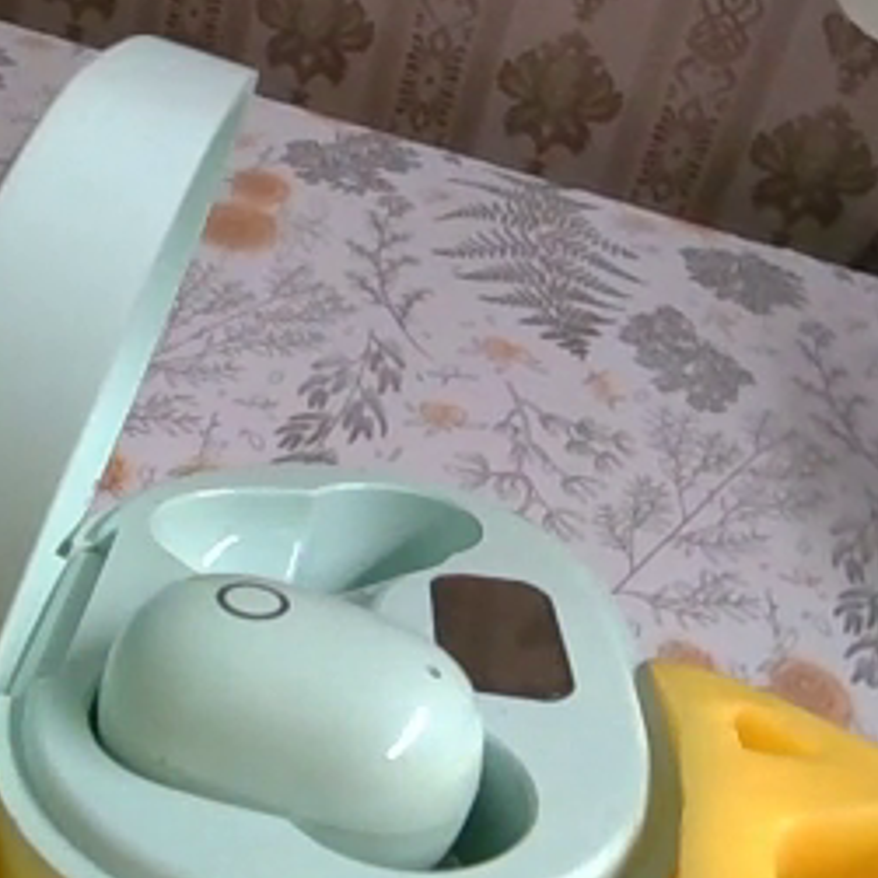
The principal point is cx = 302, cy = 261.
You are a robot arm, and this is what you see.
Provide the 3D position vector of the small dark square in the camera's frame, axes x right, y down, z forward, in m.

[0.013, 0.024, 0.089]

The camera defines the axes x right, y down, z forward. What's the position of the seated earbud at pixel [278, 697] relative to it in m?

[-0.001, 0.022, 0.070]

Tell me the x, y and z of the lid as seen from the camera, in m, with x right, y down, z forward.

[-0.012, 0.003, 0.061]

